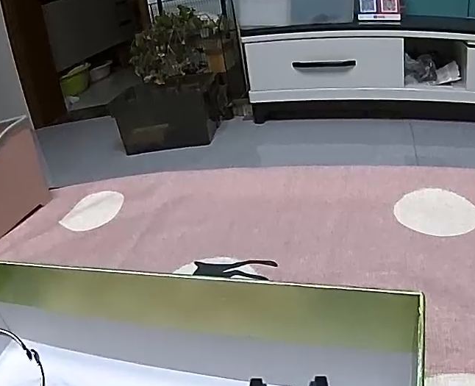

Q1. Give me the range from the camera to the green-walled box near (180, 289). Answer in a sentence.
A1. The green-walled box near (180, 289) lies at roughly 21 centimetres from the camera.

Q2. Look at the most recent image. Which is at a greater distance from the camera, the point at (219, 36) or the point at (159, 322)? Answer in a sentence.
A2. When the point at (219, 36) and the point at (159, 322) are compared by camera distance, the farther is the point at (219, 36).

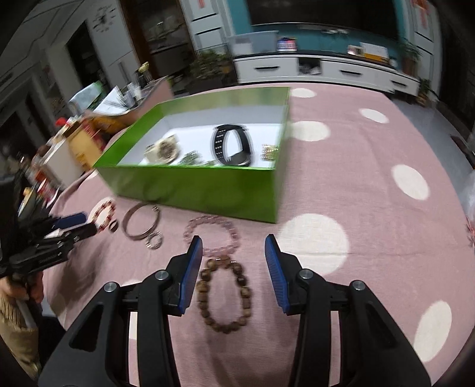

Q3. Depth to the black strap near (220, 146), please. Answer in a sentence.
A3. Looking through the camera, the black strap near (220, 146) is about 20 centimetres away.

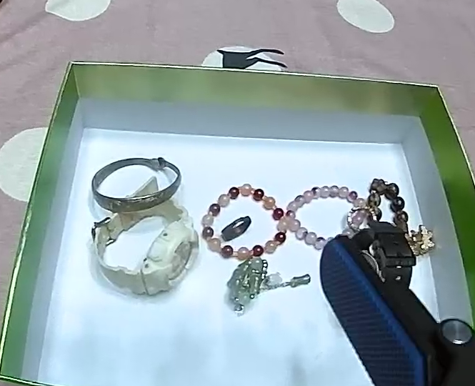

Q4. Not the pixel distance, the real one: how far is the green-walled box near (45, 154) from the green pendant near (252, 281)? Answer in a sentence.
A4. The real-world distance between the green-walled box near (45, 154) and the green pendant near (252, 281) is approximately 15 centimetres.

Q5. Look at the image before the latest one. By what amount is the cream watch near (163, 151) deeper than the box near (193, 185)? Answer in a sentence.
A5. From the camera, the cream watch near (163, 151) is more distant than the box near (193, 185) by 11 centimetres.

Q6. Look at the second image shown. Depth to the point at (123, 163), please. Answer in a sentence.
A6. The distance between the camera and the point at (123, 163) comes out to 28 centimetres.

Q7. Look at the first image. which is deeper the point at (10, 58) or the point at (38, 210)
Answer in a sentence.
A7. When the point at (10, 58) and the point at (38, 210) are compared by camera distance, the farther is the point at (10, 58).

